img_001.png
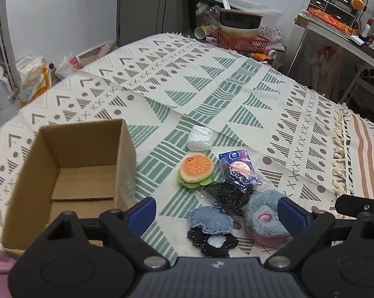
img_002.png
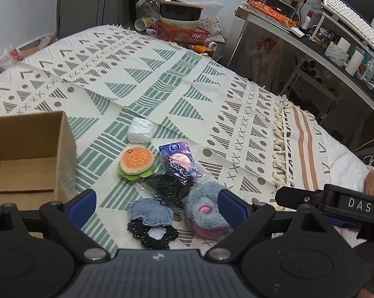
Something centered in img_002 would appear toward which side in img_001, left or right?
Right.
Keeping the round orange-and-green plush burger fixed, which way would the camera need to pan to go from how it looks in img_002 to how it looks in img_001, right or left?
Left.
